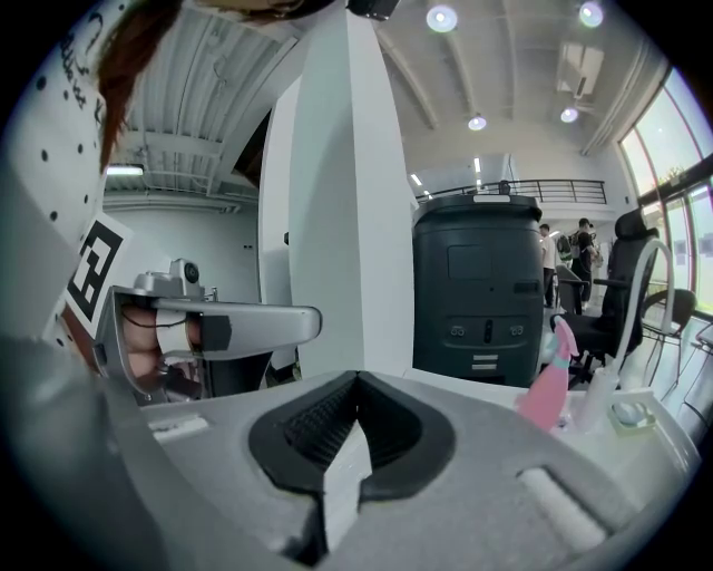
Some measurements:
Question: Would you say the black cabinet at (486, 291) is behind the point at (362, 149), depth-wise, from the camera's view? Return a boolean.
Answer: true

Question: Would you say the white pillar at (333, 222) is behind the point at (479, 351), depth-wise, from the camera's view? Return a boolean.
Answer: false

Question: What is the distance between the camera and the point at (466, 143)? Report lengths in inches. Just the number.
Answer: 142.1

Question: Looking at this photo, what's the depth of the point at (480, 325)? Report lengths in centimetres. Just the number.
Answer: 52.0

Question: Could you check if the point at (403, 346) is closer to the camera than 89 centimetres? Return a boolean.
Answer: true

